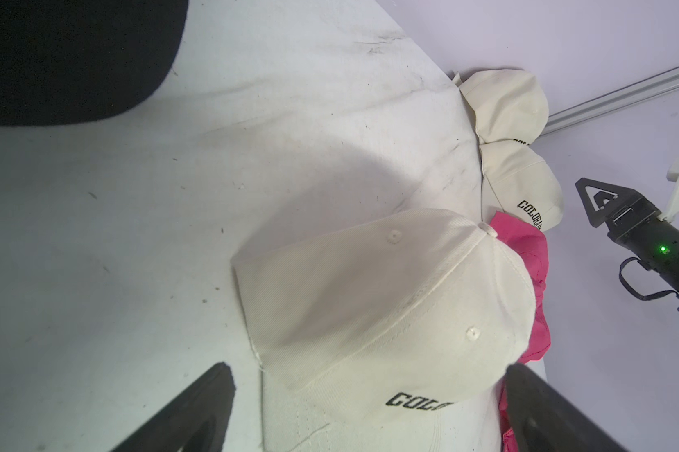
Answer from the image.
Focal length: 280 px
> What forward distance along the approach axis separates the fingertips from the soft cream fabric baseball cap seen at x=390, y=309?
0.038 meters
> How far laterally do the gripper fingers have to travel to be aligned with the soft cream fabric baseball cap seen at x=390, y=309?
0.009 meters right
